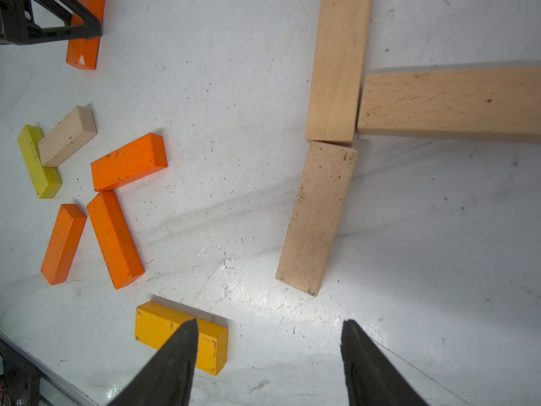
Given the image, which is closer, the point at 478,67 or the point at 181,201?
the point at 478,67

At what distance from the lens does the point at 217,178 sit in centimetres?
18.8

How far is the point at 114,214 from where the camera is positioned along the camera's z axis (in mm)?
226

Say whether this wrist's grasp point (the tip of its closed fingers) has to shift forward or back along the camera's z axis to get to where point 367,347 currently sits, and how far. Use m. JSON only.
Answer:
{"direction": "back", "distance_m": 0.019}

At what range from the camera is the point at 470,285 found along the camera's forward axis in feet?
0.41

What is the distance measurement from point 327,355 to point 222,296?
0.09 metres

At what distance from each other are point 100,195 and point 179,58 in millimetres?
146

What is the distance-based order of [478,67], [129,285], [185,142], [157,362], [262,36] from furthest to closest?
1. [129,285]
2. [185,142]
3. [262,36]
4. [478,67]
5. [157,362]

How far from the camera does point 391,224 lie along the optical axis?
0.458 feet

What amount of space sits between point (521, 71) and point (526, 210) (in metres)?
0.06

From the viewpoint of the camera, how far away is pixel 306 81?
16.0 centimetres

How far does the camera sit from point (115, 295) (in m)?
0.24

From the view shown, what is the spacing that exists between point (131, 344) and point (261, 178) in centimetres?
21.2

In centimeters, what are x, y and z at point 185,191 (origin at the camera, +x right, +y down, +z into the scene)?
(-7.5, -1.0, 20.1)

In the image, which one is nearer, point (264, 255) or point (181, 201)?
point (264, 255)

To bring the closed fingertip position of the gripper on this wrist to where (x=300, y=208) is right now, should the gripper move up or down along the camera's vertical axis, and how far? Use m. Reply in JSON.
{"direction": "up", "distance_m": 0.047}

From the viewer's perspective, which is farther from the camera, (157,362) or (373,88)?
(373,88)

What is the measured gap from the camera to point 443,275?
0.13m

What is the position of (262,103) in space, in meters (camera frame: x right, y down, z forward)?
(-0.006, -0.071, 0.172)

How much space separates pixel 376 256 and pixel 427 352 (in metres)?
0.06

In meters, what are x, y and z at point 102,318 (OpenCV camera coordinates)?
(-0.185, 0.119, 0.248)

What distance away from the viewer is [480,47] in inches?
4.84

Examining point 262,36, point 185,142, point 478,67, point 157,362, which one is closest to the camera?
point 157,362

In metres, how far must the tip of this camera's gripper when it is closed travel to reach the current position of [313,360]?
0.09

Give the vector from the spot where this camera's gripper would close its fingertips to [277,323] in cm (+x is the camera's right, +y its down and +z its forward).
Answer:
(0.5, 3.3, 7.4)

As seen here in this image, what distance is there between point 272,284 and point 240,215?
5.4 cm

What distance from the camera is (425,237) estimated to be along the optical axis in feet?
0.44
